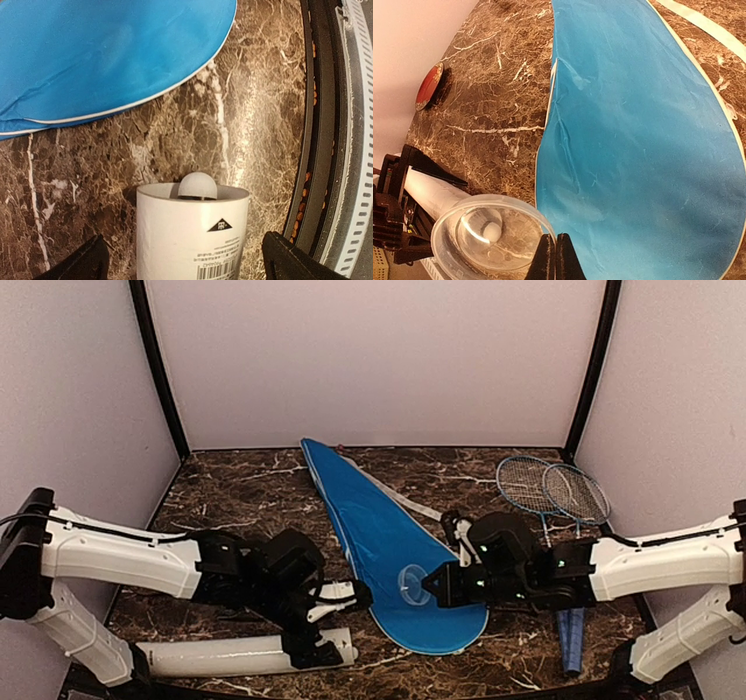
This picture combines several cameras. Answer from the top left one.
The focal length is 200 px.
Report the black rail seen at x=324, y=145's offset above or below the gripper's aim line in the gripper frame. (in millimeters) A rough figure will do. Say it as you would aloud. up twenty-one millimetres
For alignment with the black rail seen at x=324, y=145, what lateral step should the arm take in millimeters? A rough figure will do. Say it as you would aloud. right one hundred thirty millimetres
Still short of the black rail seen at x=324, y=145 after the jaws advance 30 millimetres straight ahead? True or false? true
